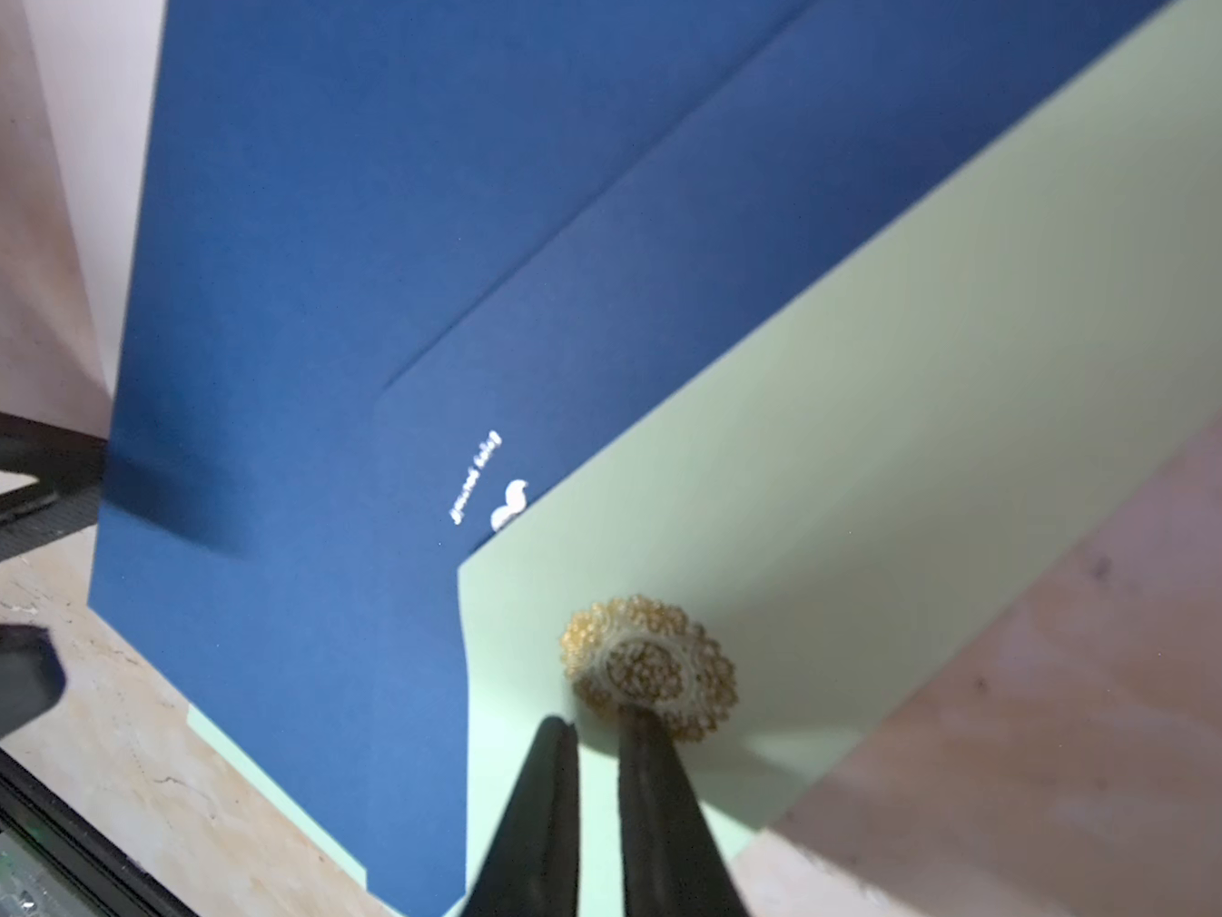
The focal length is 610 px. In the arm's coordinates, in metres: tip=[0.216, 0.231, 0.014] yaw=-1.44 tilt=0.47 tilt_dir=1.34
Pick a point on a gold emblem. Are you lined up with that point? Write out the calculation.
Gold emblem: at (648, 668)
Spot straight below the gripper: (604, 744)
Offset right in the image ≈ 0.007 m
Offset up in the image ≈ 0.014 m
Image right, in the arm's axes = (cos(yaw), sin(yaw)) = (cos(-1.44), sin(-1.44)) = (0.130, -0.991)
Image up, in the arm's axes = (-sin(yaw), cos(yaw)) = (0.991, 0.130)
Move = offset right · image right + offset up · image up = 0.007 · (0.130, -0.991) + 0.014 · (0.991, 0.130) = (0.015, -0.005) m
Target = tip + move = (0.216, 0.231) + (0.015, -0.005) = (0.231, 0.226) m
Length of the move = √(0.015² + (-0.005)²) = 0.016 m
Lined up (within 0.02 m)? 0.016 < 0.02, so yes
